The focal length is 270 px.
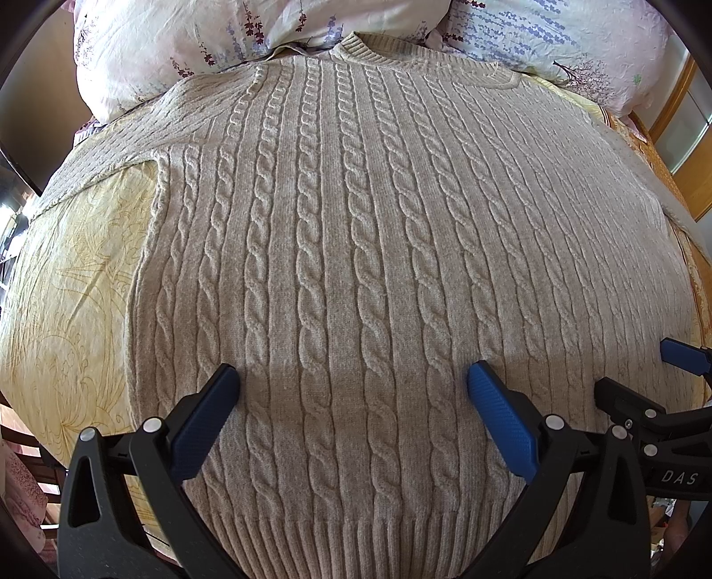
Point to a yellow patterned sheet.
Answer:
[66,285]

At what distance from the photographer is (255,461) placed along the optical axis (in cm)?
9.2

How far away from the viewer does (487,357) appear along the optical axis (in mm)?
109

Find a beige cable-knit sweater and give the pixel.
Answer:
(356, 249)

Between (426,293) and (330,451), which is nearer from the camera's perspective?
(330,451)

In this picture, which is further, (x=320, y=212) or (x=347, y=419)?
(x=320, y=212)

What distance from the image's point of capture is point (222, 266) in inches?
4.85

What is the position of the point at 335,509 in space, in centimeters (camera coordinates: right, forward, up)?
(-0.8, 8.5, -8.9)

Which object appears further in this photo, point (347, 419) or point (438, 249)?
point (438, 249)

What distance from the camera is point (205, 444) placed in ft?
0.231

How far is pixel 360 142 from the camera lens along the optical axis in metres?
0.158

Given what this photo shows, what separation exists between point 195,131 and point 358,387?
0.228m

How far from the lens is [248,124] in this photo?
0.172 meters

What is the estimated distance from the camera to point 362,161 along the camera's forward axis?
0.151 m

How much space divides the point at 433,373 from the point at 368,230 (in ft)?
0.241

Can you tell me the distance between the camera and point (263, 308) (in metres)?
0.118

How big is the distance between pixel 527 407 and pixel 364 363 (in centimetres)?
6.6

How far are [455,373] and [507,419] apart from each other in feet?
0.123

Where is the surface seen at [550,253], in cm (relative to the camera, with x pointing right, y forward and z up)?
(11.6, 13.0, 2.2)
